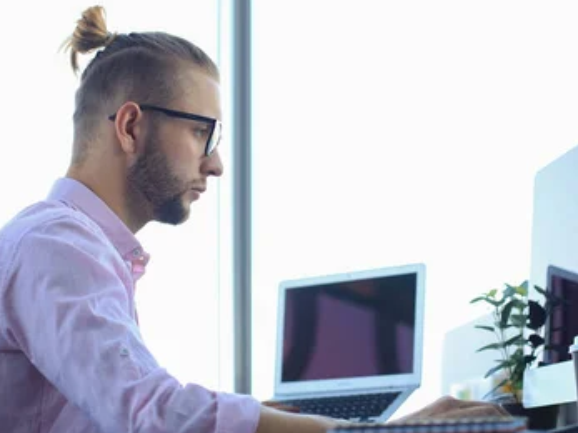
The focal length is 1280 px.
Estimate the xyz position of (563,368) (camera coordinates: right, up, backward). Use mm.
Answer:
(403, -224, -1872)

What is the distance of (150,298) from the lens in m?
3.99

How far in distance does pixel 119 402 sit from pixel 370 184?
9.22 ft

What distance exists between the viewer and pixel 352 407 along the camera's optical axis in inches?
121

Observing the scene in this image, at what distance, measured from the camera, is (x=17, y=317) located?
164cm

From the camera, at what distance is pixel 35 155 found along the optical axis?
3991 millimetres

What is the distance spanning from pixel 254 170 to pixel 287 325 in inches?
35.7

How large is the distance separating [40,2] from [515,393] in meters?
2.31

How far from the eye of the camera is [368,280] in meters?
3.24

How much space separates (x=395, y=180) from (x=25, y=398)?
262 cm

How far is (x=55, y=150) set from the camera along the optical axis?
4019mm

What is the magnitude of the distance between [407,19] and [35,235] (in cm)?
285

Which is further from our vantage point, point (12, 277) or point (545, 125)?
point (545, 125)

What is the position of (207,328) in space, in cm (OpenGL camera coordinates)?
(-26, -36, -407)

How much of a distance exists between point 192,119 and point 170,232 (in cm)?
206

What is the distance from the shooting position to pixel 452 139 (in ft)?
13.9

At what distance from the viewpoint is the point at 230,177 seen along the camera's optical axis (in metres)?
4.11

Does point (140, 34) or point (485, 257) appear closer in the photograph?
point (140, 34)

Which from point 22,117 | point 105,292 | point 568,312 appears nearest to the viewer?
point 105,292

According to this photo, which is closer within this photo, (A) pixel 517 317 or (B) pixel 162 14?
(A) pixel 517 317

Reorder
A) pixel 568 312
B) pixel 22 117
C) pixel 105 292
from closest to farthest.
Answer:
pixel 105 292 < pixel 568 312 < pixel 22 117

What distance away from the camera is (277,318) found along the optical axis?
11.1 ft

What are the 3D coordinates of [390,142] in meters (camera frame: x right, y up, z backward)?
(0.34, 0.25, -4.22)
